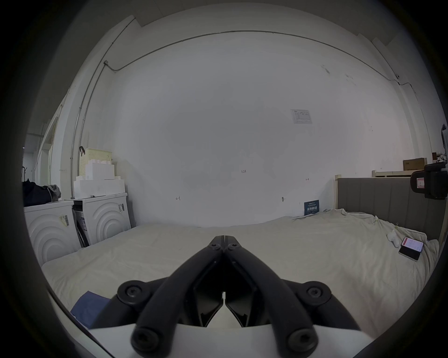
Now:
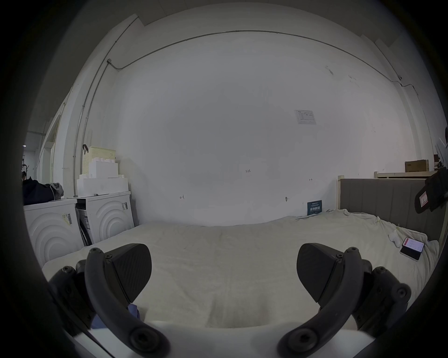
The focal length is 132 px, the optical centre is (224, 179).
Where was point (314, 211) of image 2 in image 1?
[311, 211]
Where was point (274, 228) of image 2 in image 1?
[270, 229]
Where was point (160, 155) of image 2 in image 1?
[156, 157]
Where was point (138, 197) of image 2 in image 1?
[135, 199]
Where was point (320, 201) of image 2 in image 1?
[317, 201]
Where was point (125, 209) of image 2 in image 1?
[121, 211]
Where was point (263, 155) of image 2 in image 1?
[258, 155]
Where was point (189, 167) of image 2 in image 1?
[185, 168]
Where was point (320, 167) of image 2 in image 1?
[317, 167]
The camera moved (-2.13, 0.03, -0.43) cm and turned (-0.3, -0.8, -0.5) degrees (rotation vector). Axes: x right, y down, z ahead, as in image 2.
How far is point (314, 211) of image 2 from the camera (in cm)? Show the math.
In image 1: (311, 211)
Lens distortion: too large to triangulate
Estimated depth ≈ 109.7 cm
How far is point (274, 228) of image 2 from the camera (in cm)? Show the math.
In image 1: (270, 229)
Lens distortion: too large to triangulate
Estimated depth ≈ 90.0 cm
